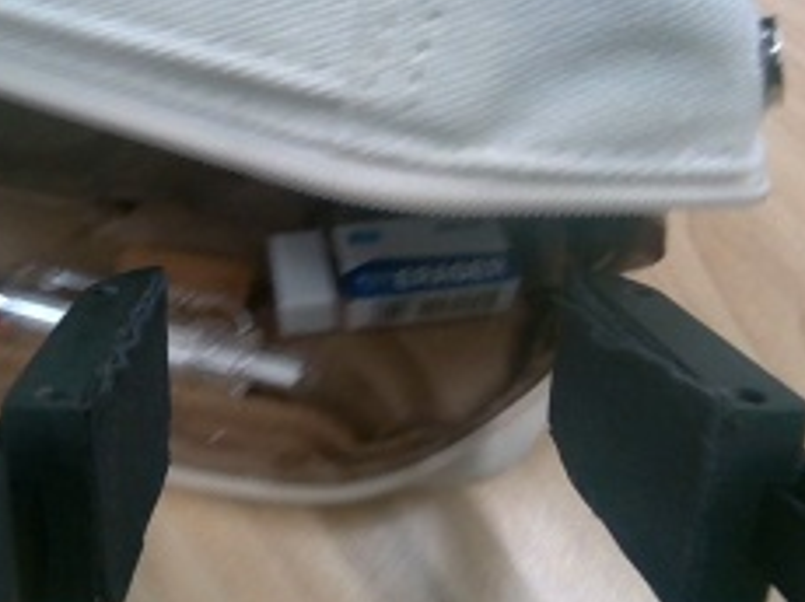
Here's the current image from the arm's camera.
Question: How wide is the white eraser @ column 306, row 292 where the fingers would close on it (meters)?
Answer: 0.011 m.

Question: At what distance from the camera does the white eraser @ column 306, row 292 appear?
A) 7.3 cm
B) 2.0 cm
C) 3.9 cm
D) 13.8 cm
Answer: D

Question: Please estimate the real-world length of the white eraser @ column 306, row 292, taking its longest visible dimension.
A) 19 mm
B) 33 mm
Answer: A

